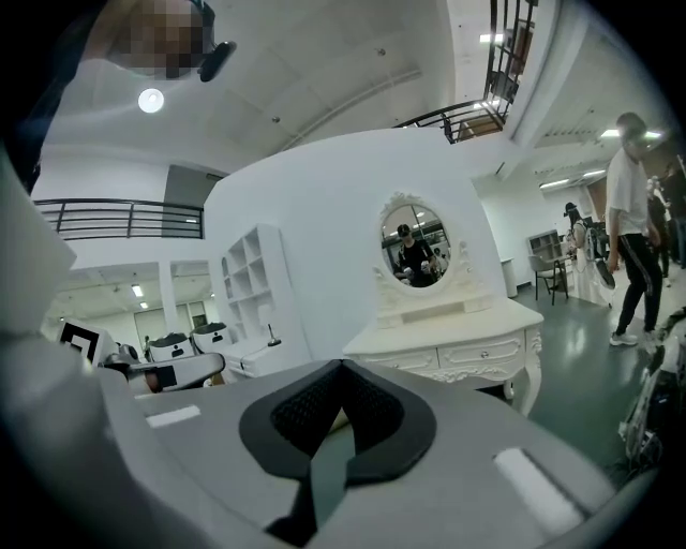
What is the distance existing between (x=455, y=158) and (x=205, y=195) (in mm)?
5155

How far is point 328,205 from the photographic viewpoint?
4.232 feet

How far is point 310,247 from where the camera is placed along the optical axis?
4.619ft

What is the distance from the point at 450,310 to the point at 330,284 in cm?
90.1

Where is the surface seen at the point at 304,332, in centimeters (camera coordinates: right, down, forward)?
(-38.4, 52.6, 151.9)

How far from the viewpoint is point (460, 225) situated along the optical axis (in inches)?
33.90

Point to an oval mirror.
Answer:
[417,246]

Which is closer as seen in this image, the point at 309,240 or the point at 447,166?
the point at 447,166

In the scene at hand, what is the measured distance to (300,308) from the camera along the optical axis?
1.508 metres

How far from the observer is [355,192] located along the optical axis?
117.3cm

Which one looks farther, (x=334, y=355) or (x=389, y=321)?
(x=334, y=355)

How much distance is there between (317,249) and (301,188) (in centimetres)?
64.5

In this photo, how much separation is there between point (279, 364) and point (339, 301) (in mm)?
732

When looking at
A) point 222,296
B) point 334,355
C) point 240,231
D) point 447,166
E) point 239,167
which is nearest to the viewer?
point 447,166

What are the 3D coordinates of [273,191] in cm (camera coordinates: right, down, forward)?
(-77.9, -97.8, 158.5)

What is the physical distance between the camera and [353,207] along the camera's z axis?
1.193 metres

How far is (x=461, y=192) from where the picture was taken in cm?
83.5

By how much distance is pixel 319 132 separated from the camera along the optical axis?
373.1 cm
